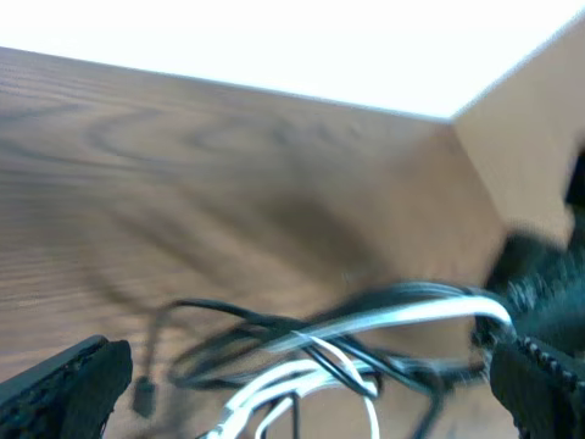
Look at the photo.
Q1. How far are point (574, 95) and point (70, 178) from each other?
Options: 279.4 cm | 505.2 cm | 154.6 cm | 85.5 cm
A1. 85.5 cm

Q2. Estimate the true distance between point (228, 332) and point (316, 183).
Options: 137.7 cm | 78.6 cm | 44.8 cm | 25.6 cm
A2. 25.6 cm

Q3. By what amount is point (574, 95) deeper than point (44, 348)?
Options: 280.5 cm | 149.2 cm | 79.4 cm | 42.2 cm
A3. 42.2 cm

